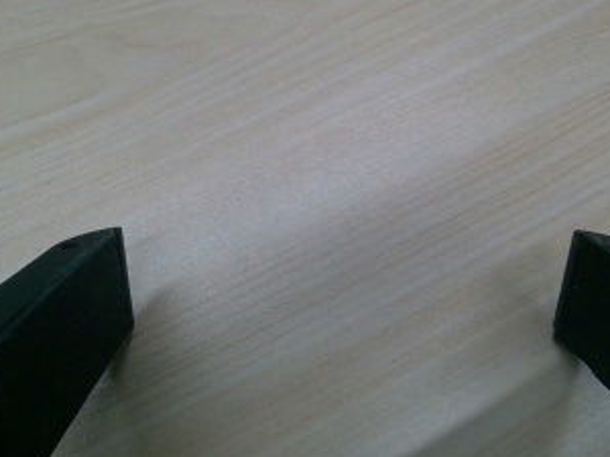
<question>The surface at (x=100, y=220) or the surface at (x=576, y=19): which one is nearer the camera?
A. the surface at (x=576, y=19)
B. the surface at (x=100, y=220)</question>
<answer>B.</answer>
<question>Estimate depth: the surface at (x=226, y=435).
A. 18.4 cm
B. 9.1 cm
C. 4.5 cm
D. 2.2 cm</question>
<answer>B.</answer>
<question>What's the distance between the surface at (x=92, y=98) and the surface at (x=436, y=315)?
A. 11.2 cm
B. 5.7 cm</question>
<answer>A.</answer>
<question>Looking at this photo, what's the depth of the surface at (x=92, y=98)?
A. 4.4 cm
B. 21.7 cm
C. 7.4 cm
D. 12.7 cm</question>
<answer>D.</answer>
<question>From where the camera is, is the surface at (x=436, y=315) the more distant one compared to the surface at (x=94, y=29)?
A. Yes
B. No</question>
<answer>B.</answer>
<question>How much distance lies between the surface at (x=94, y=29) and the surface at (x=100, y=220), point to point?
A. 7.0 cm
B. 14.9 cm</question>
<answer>A.</answer>
